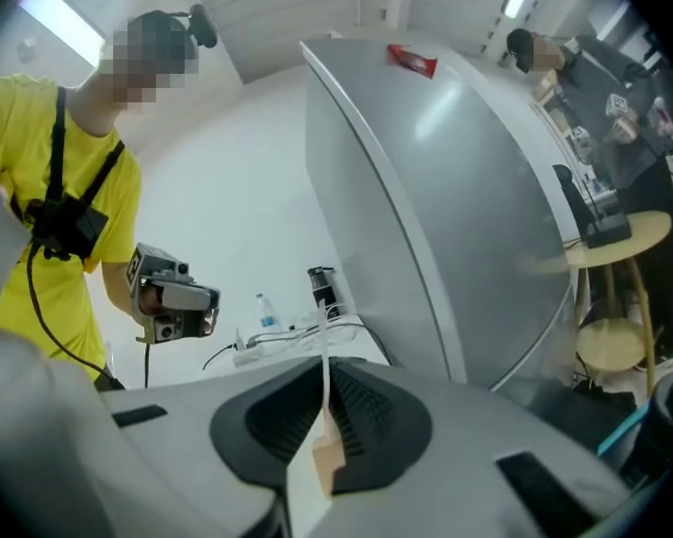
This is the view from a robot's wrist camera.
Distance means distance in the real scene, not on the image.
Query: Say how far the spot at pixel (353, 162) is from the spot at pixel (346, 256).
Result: 34.7 centimetres
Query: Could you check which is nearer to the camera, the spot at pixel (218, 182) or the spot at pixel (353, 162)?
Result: The spot at pixel (353, 162)
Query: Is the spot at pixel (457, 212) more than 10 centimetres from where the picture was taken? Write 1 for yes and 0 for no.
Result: 1
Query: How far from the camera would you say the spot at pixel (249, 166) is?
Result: 91.9 centimetres
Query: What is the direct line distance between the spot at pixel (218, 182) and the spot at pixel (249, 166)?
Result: 22.4 centimetres
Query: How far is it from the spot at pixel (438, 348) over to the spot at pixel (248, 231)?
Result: 94.3 centimetres
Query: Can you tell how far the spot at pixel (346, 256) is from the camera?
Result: 64.1 centimetres
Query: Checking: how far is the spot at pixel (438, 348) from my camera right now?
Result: 26.6 centimetres
